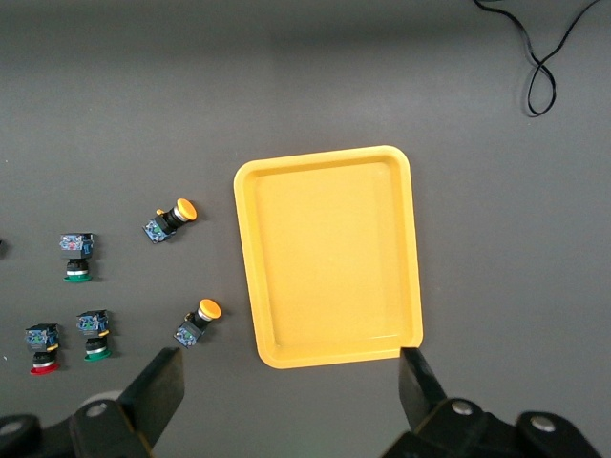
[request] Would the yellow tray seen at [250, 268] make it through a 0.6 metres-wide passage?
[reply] yep
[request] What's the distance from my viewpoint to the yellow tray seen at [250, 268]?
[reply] about 57.6 centimetres
